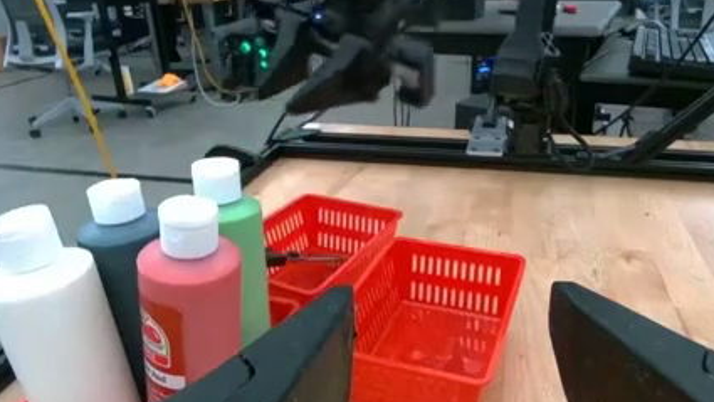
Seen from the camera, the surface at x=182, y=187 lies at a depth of 295 cm.
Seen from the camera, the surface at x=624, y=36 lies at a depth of 133 cm.
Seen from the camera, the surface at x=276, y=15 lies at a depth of 46 cm.
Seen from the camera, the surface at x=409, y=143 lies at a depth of 81 cm.
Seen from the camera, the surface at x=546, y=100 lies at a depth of 70 cm.
